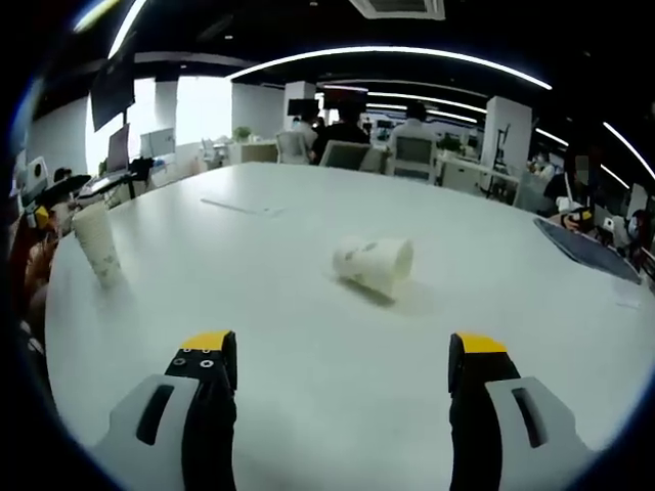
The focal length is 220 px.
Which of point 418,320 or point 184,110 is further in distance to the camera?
point 184,110

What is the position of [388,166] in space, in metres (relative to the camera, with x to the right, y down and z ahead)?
(0.529, -0.792, 2.260)

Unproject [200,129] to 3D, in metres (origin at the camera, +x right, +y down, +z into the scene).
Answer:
(-3.497, -2.717, 4.082)

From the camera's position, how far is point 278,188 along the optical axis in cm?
67.1

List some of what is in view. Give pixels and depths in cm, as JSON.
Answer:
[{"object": "paper strip", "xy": [242, 208], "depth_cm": 50.4}, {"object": "counter", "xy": [307, 338], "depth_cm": 20.1}]

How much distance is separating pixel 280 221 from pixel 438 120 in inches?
261.21

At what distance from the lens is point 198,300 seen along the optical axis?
22.5 centimetres

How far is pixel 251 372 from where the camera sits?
0.514 ft

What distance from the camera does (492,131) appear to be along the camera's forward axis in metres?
3.868

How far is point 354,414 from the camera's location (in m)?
0.131

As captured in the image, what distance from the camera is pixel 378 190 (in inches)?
27.45

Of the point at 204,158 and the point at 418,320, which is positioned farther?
the point at 204,158

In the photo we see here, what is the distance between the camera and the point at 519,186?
3.603 ft

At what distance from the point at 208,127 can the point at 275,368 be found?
6.065 meters

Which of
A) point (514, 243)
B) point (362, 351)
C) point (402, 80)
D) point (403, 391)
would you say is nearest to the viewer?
point (403, 391)

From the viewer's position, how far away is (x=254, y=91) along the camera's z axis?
509.0 centimetres

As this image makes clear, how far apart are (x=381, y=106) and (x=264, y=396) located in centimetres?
693.5

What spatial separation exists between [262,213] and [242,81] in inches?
260.62
